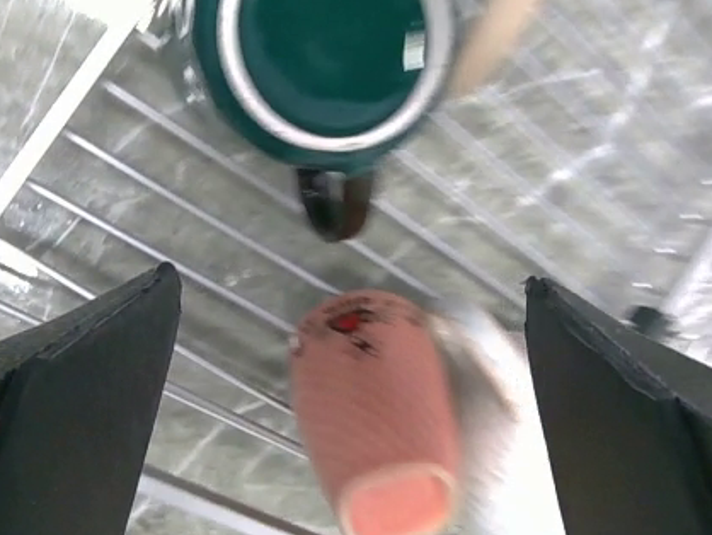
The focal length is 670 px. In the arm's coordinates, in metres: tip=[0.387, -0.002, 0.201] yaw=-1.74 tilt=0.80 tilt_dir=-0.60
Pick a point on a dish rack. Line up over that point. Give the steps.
Dish rack: pixel (608, 169)
Where the gripper would land: (216, 182)
Offset right in the image: about 0.233 m
Offset up in the image: about -0.002 m
Image right, in the arm's axes = (cos(yaw), sin(yaw)) = (cos(-1.74), sin(-1.74)) = (-0.168, -0.986)
Image up, in the arm's axes = (-sin(yaw), cos(yaw)) = (0.986, -0.168)
Move = offset right * image right + offset up * image up = 0.233 * (-0.168, -0.986) + (-0.002) * (0.986, -0.168) = (-0.041, -0.229) m
New position = tip + move = (0.387, -0.002) + (-0.041, -0.229) = (0.346, -0.231) m
Distance to move = sqrt((-0.041)^2 + (-0.229)^2) = 0.233 m
Lined up before moving (within 0.02 m)? 0.233 >= 0.02, so no
